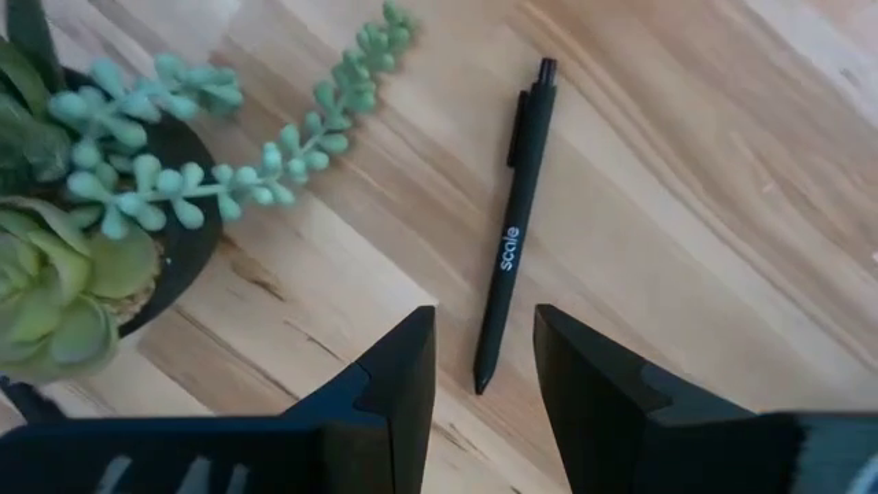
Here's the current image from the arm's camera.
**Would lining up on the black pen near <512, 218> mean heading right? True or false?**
True

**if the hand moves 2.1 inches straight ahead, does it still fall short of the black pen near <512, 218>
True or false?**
True

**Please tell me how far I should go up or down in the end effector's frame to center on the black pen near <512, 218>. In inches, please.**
0.1 up

